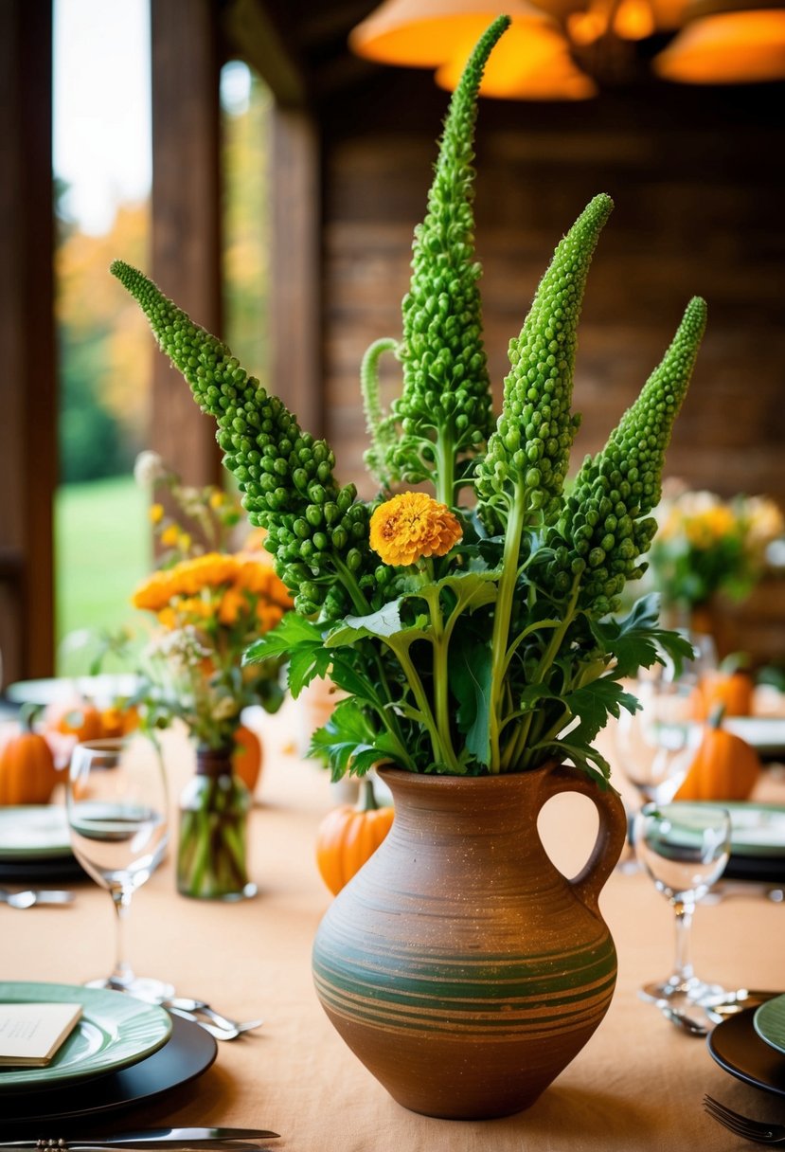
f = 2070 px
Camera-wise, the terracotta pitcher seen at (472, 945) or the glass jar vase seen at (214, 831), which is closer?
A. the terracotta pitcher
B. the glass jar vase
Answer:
A. the terracotta pitcher
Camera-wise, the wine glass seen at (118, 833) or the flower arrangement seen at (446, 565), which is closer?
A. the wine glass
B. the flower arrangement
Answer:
B. the flower arrangement
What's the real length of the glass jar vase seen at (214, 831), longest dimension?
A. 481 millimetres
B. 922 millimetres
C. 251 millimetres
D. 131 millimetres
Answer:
D. 131 millimetres
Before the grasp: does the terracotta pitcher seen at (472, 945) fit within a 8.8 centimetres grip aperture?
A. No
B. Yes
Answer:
A. No
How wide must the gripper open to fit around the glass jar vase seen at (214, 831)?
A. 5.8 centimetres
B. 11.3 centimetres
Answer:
A. 5.8 centimetres
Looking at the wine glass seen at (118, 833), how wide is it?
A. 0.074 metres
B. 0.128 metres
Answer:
A. 0.074 metres
